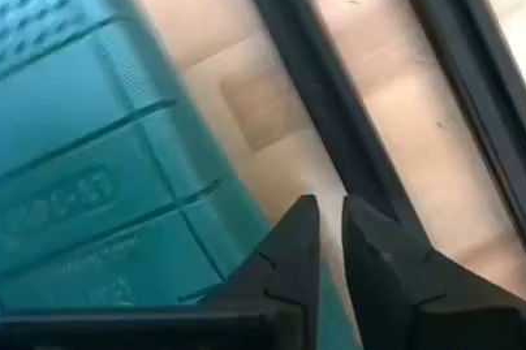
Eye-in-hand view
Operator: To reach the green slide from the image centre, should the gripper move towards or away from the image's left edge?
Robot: towards
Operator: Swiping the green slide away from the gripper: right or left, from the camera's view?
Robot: left
